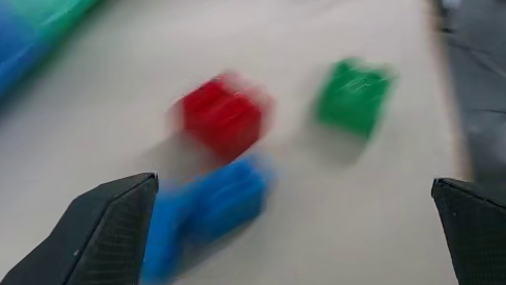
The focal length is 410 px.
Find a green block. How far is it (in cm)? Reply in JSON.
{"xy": [351, 102], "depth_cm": 19.9}
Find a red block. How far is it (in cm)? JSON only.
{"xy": [223, 115], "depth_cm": 18.6}
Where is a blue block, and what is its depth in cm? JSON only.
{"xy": [231, 196], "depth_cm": 15.8}
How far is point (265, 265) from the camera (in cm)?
15.7
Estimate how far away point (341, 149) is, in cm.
19.8
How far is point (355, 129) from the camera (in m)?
0.204
